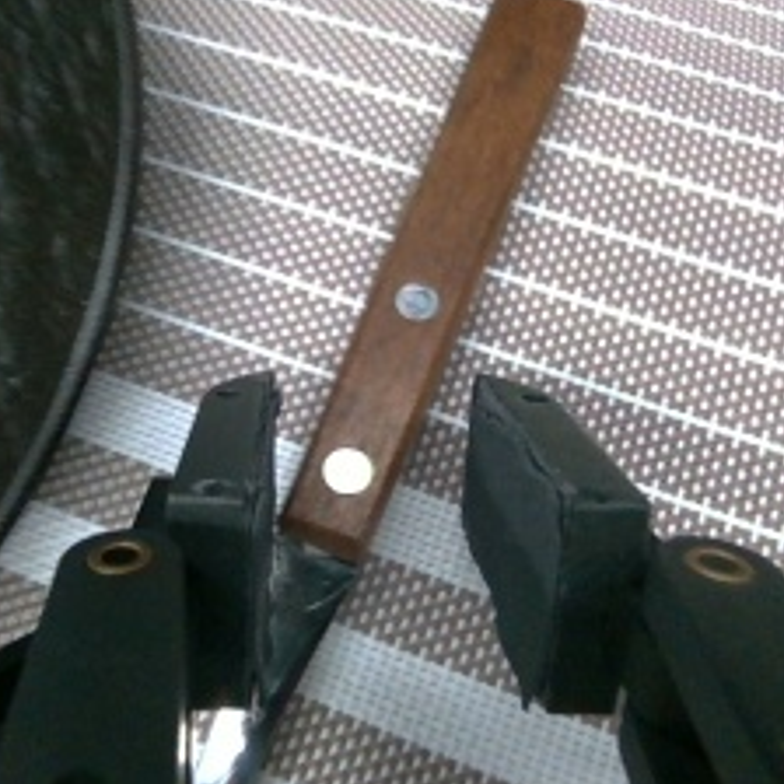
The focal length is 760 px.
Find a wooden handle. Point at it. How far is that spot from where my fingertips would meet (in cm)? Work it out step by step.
Where the fingertips would meet: at (356, 422), depth ≈ 11.2 cm
Wooden handle: at (449, 229), depth ≈ 11.9 cm
Forward = object depth - fingertip depth = 11.9 - 11.2 = 0.7 cm
Right of the fingertips ≈ 1.5 cm
Down from the fingertips ≈ -3.0 cm
Total distance = sqrt(forward^2 + right^2 + down^2) = sqrt(0.7^2 + 1.5^2 + (-3.0)^2) = 3.4 cm
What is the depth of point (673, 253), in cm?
12.5
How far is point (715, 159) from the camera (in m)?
0.129
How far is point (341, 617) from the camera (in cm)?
11.5
